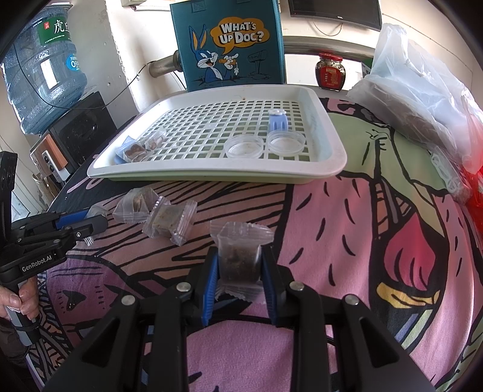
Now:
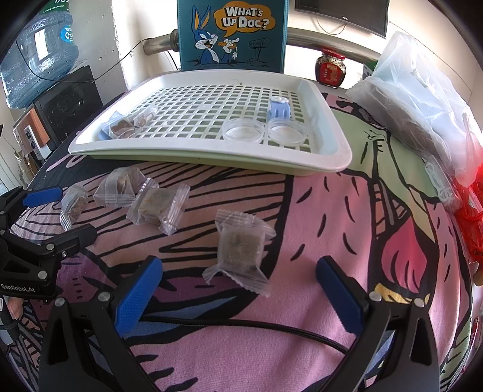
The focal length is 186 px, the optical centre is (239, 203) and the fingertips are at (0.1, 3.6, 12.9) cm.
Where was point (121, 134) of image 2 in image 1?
[134, 158]
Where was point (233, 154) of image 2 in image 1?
[234, 170]
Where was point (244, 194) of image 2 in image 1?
[247, 206]
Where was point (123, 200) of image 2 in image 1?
[139, 217]
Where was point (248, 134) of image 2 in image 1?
[250, 149]
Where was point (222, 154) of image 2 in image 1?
[225, 171]
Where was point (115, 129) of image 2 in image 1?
[129, 153]
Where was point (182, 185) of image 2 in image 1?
[190, 201]
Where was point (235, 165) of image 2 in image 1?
[238, 179]
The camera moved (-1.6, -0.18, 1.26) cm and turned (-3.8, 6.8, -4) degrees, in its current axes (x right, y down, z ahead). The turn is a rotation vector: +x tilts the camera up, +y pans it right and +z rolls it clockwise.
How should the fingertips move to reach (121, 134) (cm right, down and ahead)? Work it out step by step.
Match in image 1: (134, 158)
Lens distortion: too large to triangulate
Depth by eye ≈ 16.3 cm
Right of the camera ≈ -12.9 cm
Down from the camera ≈ -7.5 cm
Offset = (right, down, depth) − fingertips = (-12.9, -7.5, 16.3) − (0.1, 3.6, 12.9) = (-13.0, -11.1, 3.4) cm
Between the fingers? no
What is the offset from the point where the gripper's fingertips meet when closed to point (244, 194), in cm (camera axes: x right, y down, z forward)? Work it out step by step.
Match in image 1: (247, 206)
Lens distortion: small
Without the rotation = (247, 206) rotated by (3.8, -6.8, 4) degrees = (225, 193)
Parallax in x = 225 − 244 = -19 px
Pixels from centre = 225 − 239 = -14 px
Depth = (focal length × move right − pixels from centre × move ahead) ÷ parallax = (186 × (-1.6) − (-14) × 1.26) ÷ (-19) = (-297.6 − (-17.64)) ÷ (-19) = -279.96 ÷ (-19) = 14.7 cm
Right of the camera = (x − centre x) × depth ÷ focal length = (244 − 239) × 14.7 ÷ 186 = 0.4 cm
Down from the camera = (y − centre y) × depth ÷ focal length = (194 − 203) × 14.7 ÷ 186 = -0.7 cm
Offset = (right, down, depth) − fingertips = (0.4, -0.7, 14.7) − (0.1, 3.6, 12.9) = (0.3, -4.3, 1.8) cm
Between the fingers? no
